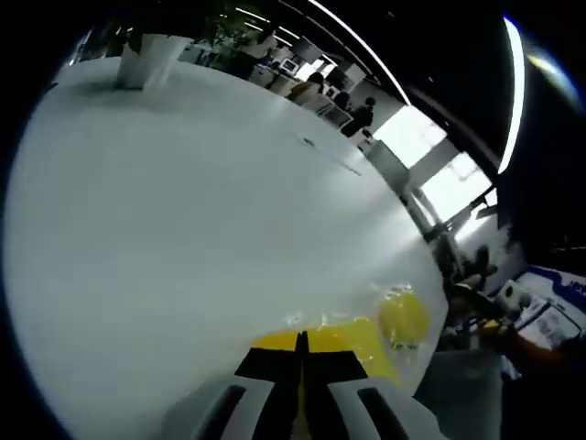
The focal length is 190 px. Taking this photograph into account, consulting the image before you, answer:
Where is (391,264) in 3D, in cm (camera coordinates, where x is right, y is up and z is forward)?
(17.7, -5.1, 35.9)

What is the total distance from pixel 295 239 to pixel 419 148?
17.691 feet

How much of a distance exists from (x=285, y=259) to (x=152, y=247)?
124mm

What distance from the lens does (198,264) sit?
0.428 ft

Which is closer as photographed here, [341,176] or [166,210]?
[166,210]

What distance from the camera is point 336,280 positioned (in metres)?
0.222

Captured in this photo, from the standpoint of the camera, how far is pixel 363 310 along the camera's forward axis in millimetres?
222

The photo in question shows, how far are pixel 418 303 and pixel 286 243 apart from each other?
0.710 feet

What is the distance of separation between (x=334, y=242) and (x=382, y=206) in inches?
15.07

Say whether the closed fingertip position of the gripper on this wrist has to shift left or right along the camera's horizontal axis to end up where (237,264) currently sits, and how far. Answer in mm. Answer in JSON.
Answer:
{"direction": "left", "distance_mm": 52}

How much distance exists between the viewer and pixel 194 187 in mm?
167

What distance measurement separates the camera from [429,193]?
12.869ft

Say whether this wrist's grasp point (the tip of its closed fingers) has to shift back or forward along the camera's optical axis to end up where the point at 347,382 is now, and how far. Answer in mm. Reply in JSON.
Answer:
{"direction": "back", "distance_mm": 72}

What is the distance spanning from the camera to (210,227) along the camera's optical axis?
6.11 inches

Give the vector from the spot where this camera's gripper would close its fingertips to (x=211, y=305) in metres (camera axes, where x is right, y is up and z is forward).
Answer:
(-0.062, 0.004, -0.004)

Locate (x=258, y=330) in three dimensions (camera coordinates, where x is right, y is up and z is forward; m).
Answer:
(-0.033, -0.068, 0.131)

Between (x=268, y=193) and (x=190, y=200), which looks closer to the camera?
(x=190, y=200)

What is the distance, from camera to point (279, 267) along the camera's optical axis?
0.181 meters

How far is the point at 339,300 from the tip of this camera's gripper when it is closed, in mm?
94

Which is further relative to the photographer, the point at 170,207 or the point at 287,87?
the point at 287,87

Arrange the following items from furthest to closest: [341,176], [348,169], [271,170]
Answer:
[348,169] → [341,176] → [271,170]

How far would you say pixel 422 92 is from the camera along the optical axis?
9.606ft

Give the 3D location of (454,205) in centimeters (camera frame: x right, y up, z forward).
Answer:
(356.0, 77.7, 349.0)

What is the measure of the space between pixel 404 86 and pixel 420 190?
2807 mm

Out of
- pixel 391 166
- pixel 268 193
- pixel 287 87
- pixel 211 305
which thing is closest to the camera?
pixel 211 305

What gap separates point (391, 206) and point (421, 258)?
229mm

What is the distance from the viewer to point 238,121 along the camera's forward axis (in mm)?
315
